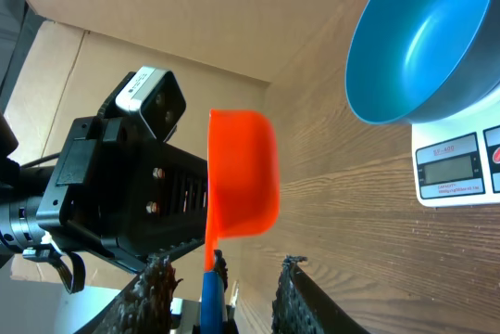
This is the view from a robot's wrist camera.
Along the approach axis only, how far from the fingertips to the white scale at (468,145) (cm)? I'd say 18.6 centimetres.
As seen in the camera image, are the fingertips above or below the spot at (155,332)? In the camera image, the fingertips are above the spot at (155,332).
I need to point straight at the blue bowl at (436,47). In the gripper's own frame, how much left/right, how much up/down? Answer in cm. To line the gripper up with the blue bowl at (436,47) in its own frame, it should move 21.6 centimetres to the right and 5.3 centimetres up.
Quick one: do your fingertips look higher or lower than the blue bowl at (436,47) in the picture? The fingertips are lower in the picture.
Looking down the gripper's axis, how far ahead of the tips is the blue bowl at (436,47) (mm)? Roughly 266 millimetres ahead of the tips.
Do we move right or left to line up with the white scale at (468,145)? From what I can see, right.
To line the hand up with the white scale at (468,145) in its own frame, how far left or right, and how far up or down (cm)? Move 21.9 centimetres to the right and 2.6 centimetres down.
